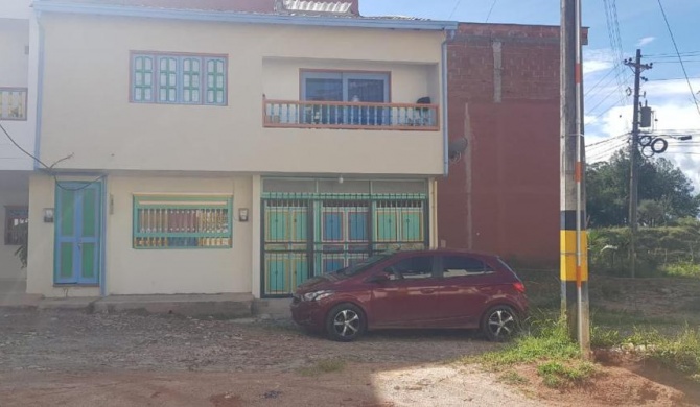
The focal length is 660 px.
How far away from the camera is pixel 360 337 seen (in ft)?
35.4

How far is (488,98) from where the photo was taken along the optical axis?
21.2 metres

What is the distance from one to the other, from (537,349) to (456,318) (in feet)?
7.87

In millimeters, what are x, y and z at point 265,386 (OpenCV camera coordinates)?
(-920, 2005, 7199)

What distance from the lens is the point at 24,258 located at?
15.6 metres

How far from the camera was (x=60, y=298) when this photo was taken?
44.1 feet

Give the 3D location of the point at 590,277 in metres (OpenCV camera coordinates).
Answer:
(8.28, 2.53, 22.64)

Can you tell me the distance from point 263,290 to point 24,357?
607 centimetres

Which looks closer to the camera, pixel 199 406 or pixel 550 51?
pixel 199 406

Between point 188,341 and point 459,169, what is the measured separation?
12676mm

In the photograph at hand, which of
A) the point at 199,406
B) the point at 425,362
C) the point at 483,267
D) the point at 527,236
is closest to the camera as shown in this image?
the point at 199,406

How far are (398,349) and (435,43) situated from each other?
24.8 feet

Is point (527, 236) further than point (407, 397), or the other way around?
point (527, 236)

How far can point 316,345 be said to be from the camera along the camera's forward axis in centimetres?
1005

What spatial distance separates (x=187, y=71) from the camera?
13797 mm

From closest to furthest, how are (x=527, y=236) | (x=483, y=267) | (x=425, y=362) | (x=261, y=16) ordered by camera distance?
(x=425, y=362), (x=483, y=267), (x=261, y=16), (x=527, y=236)

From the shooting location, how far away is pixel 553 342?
860 cm

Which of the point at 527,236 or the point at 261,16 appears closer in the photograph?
the point at 261,16

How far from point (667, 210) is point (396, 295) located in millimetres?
43383

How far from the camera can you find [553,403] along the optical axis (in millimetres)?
7035

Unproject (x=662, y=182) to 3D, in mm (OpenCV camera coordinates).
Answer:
(24019, -1644, 50531)

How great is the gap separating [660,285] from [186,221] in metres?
14.2

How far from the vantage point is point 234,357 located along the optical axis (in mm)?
9109
